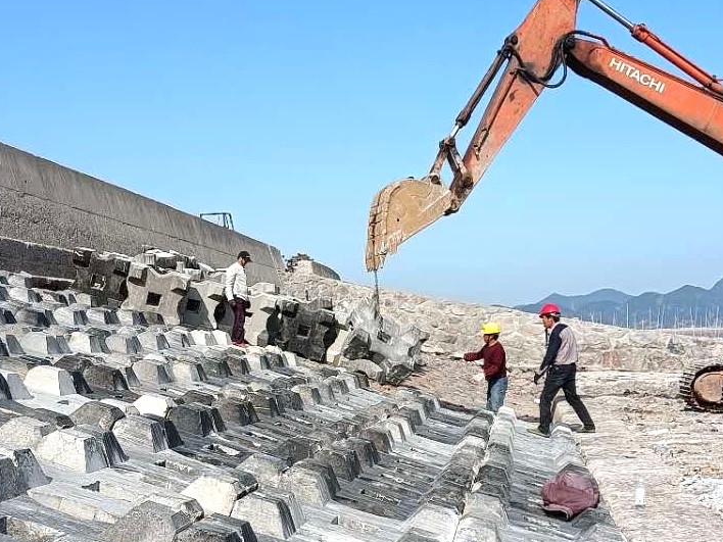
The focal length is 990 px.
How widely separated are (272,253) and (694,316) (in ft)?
72.6

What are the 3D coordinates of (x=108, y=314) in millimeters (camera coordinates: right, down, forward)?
(-2189, 381, 8461)

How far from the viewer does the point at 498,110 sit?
13402 millimetres

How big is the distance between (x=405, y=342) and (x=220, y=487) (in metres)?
10.9

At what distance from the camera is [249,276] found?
2108 centimetres

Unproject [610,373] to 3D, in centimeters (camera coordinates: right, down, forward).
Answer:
(469, 193, 1896)

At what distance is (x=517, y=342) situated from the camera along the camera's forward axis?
1989 cm

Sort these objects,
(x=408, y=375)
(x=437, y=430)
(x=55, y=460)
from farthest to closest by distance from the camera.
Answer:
(x=408, y=375)
(x=437, y=430)
(x=55, y=460)

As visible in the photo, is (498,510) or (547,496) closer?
(498,510)

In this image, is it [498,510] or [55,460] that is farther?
[498,510]

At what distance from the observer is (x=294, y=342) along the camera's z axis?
40.7 ft

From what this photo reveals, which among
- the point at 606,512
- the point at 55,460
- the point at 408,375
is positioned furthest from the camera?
the point at 408,375

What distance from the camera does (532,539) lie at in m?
4.48

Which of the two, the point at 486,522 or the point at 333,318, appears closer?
the point at 486,522

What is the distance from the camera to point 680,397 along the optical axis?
1376 cm

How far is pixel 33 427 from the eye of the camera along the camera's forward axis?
3.64 meters

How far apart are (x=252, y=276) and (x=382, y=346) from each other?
8.34m

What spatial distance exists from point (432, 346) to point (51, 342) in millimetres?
14456

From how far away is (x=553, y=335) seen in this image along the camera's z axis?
10.4 metres

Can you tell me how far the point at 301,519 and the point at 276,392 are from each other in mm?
2951

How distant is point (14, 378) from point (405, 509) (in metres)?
1.91

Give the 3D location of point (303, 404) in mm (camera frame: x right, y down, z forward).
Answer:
(-395, 912, 6737)

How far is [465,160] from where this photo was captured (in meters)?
13.3
